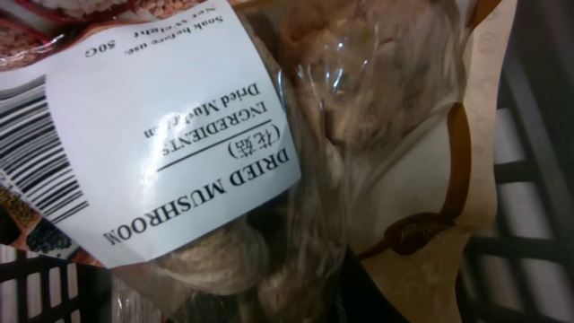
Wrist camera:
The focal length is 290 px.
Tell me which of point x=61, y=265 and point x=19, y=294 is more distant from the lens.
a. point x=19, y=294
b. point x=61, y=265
b.
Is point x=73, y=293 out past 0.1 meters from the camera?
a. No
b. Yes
b.
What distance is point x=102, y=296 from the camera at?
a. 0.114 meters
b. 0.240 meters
b.
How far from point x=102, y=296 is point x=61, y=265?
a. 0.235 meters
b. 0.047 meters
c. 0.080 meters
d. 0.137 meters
b.
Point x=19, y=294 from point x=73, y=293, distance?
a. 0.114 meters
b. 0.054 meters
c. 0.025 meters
b.
